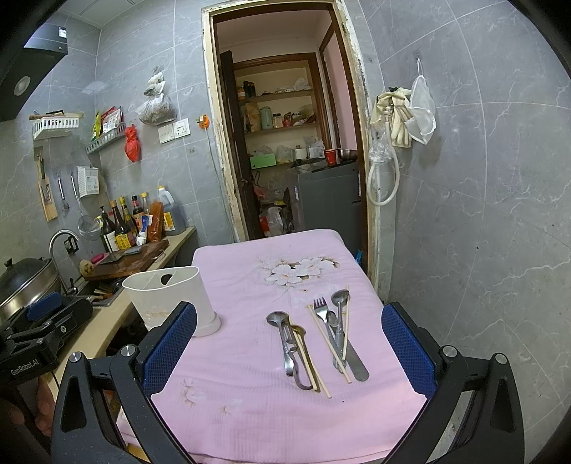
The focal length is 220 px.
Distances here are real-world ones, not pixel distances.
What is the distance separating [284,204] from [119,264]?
1587 mm

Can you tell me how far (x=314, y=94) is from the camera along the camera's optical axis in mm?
1893

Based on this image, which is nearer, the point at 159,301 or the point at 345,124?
the point at 159,301

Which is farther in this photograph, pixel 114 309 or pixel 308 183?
pixel 308 183

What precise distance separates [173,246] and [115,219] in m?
0.38

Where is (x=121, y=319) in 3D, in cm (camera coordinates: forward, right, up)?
(43.2, -44.0, -20.9)

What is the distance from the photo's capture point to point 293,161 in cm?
209.1

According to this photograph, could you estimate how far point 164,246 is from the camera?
2.653 feet

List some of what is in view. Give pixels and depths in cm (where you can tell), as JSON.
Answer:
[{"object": "knife", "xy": [357, 364], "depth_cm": 27.6}, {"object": "tiled wall", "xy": [482, 232]}, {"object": "large spoon", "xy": [280, 319], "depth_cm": 39.1}, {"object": "white plastic utensil holder", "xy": [171, 300], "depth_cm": 34.1}, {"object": "pink flowered tablecloth", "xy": [271, 410], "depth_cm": 21.4}, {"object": "pot", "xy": [25, 282]}]

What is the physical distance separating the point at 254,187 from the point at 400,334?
6.683ft

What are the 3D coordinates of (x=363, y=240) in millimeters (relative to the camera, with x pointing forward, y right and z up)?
(1299, 471, 0)

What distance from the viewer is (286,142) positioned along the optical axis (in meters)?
2.17

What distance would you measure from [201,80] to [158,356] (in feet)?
3.74

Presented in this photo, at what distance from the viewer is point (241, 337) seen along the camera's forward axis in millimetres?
367

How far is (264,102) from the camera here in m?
1.98

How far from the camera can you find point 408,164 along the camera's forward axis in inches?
32.85

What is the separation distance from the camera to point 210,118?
0.87 metres

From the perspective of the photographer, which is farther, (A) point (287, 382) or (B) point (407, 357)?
(A) point (287, 382)
